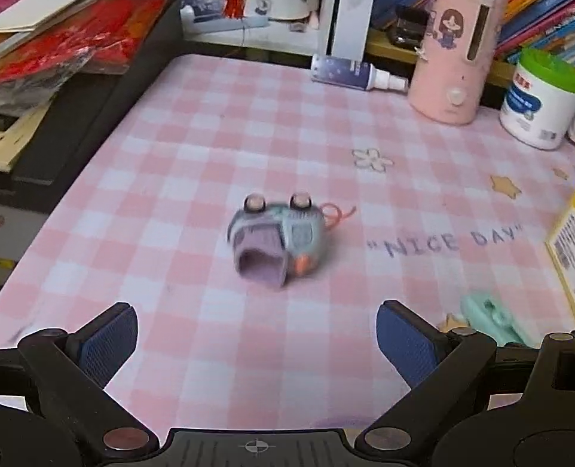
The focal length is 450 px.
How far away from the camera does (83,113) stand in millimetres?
362

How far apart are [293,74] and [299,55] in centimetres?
11.7

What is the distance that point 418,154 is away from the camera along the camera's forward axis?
16.78 inches

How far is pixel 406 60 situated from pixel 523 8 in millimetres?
210

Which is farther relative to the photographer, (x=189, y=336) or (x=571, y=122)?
(x=571, y=122)

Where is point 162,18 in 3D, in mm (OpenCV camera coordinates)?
(-148, -257, 477)

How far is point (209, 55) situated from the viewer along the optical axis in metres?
0.56

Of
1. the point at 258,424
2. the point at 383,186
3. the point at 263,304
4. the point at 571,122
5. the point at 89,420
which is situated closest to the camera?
the point at 89,420

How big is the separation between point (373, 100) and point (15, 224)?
0.86 m

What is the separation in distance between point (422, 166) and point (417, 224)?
3.43 inches

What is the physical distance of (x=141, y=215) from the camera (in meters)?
0.32

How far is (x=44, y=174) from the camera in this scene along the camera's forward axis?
32.5 centimetres

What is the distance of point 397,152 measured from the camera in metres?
0.42

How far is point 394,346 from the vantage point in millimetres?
130

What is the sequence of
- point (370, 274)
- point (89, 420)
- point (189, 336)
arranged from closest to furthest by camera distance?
point (89, 420)
point (189, 336)
point (370, 274)

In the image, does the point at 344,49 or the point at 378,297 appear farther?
the point at 344,49

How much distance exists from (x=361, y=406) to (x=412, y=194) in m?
0.20

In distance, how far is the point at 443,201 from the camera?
377 mm

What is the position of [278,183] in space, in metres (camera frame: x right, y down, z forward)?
(-0.008, -0.041, 0.365)

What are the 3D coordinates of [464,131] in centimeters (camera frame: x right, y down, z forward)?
(20.5, -11.4, 47.8)

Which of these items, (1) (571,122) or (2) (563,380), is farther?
(1) (571,122)

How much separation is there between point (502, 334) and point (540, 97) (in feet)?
1.06

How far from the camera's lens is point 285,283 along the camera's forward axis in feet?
0.95
